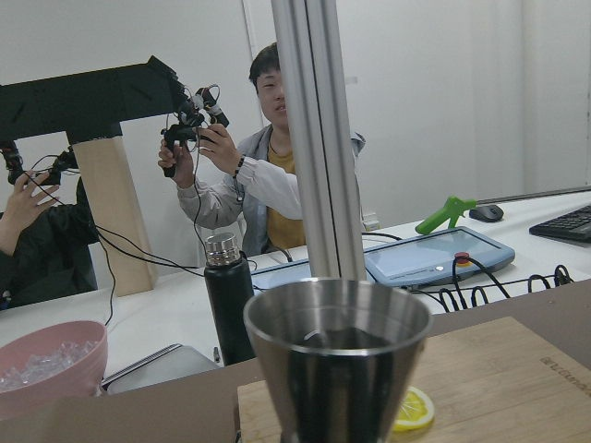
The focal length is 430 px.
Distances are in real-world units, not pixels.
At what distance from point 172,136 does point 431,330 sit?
2.513ft

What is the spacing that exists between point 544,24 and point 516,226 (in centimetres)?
144.0

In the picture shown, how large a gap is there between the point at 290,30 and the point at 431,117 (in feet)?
7.528

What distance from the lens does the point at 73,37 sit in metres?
2.071

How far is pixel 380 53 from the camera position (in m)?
2.394

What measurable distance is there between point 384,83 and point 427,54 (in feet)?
0.958

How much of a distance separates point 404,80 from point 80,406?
237.8 cm

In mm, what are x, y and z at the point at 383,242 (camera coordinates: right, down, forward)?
(231, 49, 1134)

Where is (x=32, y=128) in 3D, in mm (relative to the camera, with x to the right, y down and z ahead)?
(-600, -217, 975)

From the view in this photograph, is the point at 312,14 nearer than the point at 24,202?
Yes

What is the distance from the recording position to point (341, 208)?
0.484 m

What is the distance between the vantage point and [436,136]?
2.571m

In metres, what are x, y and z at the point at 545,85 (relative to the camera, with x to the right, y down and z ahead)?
(1.218, -0.678, 2.091)

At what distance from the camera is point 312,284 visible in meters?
0.259

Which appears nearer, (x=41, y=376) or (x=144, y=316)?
(x=41, y=376)

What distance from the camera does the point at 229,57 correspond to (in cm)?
223.8

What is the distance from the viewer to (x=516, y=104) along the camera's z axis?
225.5 cm

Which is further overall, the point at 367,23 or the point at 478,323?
the point at 367,23

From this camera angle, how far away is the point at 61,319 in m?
1.026

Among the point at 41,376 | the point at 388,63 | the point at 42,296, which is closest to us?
the point at 41,376

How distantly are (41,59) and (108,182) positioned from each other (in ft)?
4.827

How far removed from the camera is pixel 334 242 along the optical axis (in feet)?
1.616

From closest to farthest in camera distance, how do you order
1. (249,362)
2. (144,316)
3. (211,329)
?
(249,362) < (211,329) < (144,316)
